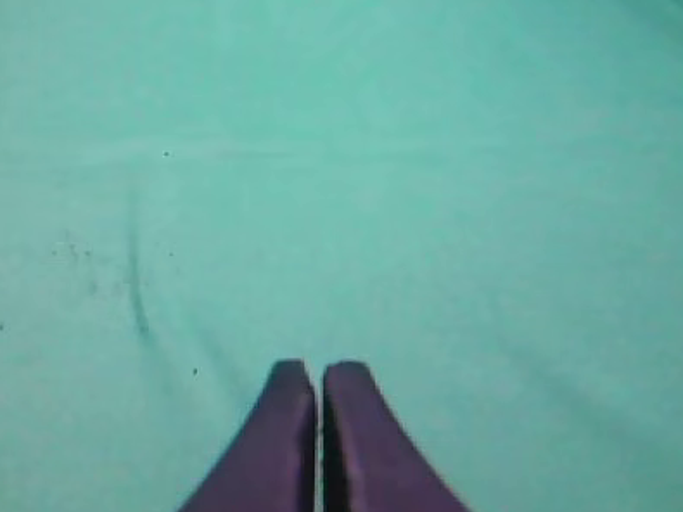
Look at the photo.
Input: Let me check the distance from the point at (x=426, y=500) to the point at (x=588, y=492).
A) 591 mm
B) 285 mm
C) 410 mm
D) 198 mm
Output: D)
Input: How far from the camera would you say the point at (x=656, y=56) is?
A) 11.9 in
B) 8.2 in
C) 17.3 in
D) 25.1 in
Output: C)
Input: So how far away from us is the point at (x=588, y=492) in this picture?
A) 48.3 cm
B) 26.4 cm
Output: B)
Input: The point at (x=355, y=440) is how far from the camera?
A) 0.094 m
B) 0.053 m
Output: A)
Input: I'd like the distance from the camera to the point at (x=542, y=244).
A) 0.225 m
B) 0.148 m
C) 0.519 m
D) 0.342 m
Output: D)
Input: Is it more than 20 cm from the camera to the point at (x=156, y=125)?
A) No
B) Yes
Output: B)
